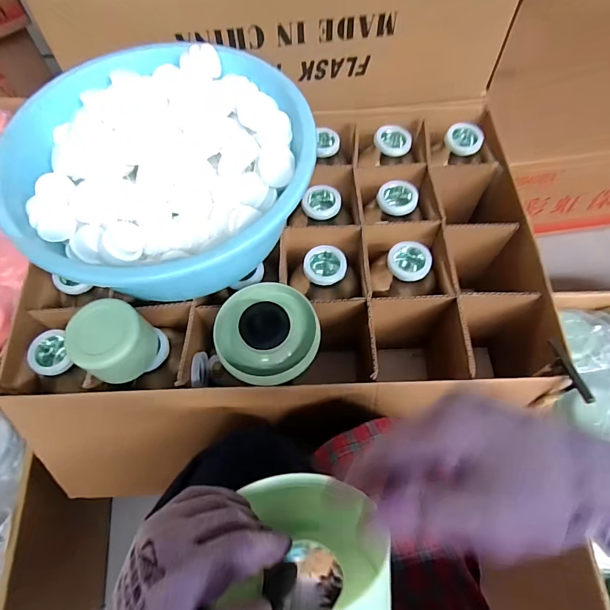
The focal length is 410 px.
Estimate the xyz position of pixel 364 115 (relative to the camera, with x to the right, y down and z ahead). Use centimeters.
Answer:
(9.8, -31.8, 69.8)

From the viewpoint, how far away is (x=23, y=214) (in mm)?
435

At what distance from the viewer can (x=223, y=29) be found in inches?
22.90

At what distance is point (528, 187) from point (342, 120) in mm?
462

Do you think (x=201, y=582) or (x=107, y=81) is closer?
(x=201, y=582)

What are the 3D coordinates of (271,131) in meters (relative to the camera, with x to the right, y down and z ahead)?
(-0.041, -0.210, 0.501)

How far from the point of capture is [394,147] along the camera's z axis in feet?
2.145

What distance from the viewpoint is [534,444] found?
183 millimetres

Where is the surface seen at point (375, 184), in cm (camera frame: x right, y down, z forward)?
(10.7, -18.5, 63.5)

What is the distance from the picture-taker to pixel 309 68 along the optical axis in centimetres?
63.3

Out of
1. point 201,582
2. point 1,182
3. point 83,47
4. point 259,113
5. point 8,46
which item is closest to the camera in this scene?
point 201,582

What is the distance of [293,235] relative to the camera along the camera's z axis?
589 mm

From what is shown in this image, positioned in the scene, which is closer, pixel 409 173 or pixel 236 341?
pixel 236 341

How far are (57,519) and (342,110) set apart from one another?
74.7 cm

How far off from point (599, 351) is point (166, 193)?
0.667 m

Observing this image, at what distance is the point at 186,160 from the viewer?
1.725 feet

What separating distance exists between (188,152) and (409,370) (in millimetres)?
457

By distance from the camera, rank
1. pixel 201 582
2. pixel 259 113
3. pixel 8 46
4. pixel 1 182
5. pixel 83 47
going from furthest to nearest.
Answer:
pixel 8 46, pixel 83 47, pixel 259 113, pixel 1 182, pixel 201 582

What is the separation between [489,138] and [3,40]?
49.73 inches

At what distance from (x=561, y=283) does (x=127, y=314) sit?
3.816 ft

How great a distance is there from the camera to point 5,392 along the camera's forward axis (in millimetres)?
465

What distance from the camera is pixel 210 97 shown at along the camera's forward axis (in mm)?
536
